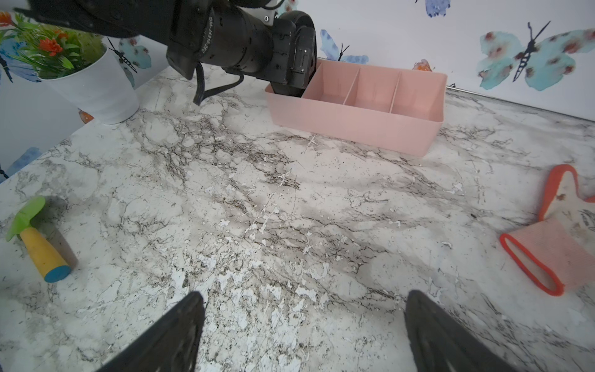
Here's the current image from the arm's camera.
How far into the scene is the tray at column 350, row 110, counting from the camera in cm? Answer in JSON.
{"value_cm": 33.0}
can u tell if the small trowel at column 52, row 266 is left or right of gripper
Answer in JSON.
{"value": "left"}
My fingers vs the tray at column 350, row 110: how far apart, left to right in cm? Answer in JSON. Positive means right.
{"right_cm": 7.9}
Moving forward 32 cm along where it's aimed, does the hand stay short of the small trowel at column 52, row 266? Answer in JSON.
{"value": false}
